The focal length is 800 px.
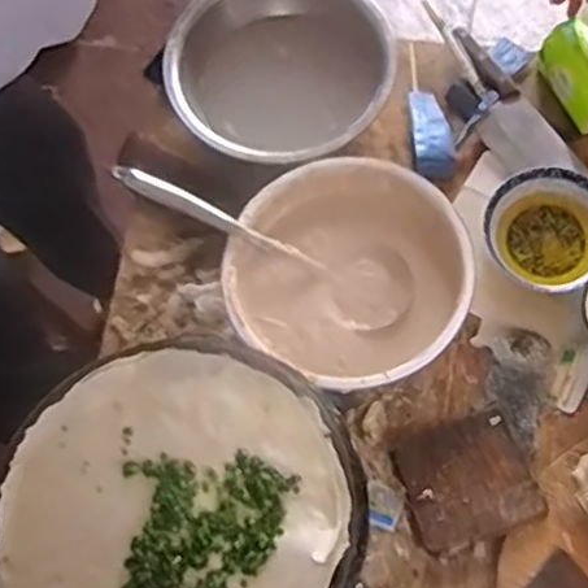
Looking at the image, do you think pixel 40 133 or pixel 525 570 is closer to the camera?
pixel 525 570

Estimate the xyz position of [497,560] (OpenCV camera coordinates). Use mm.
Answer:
(247, 324, 920)

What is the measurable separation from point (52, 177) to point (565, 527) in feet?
3.12

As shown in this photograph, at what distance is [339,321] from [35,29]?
44.0 centimetres

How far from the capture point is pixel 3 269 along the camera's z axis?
994 millimetres

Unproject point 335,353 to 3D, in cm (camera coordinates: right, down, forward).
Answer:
(5.3, 7.6, 98.8)

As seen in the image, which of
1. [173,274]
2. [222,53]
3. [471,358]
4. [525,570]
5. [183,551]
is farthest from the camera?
[222,53]

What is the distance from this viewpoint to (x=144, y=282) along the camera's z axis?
113.1 centimetres

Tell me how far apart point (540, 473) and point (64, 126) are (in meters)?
0.89

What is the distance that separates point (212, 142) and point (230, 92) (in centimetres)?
18.2

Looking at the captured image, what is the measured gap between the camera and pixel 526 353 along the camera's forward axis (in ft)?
3.23

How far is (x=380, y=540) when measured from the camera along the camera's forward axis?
0.94 metres

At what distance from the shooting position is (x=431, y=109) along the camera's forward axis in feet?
3.82

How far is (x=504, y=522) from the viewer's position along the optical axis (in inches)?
35.94

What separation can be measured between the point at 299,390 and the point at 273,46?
1.953 feet

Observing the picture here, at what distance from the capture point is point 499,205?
3.468 ft

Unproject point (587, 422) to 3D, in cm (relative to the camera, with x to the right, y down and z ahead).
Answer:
(37.5, 16.3, 97.1)

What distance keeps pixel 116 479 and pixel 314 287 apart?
0.34m

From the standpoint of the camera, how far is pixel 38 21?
84.8 cm

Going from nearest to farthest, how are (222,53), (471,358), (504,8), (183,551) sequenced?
(183,551)
(471,358)
(222,53)
(504,8)

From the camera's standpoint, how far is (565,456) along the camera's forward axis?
3.114ft

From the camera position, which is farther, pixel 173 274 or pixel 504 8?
pixel 504 8

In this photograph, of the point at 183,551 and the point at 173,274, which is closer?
the point at 183,551
